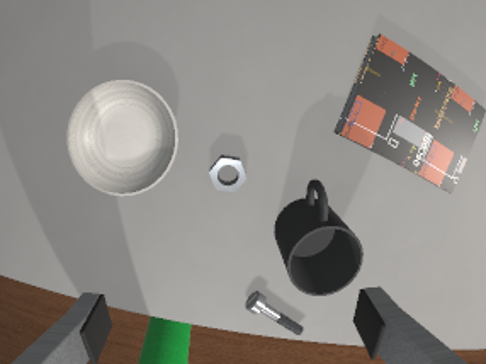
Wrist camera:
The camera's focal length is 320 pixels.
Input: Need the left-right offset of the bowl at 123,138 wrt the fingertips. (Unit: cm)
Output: Approximately 12.7 centimetres to the left.
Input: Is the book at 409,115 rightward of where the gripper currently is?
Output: yes
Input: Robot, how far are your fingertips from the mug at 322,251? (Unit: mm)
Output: About 324 millimetres from the mug at 322,251.
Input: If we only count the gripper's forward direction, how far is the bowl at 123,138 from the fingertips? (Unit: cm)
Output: 27.0 centimetres ahead.
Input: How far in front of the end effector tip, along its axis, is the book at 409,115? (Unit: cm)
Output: Approximately 26.3 centimetres.
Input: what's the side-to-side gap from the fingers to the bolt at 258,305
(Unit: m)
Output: Around 0.038 metres to the right.
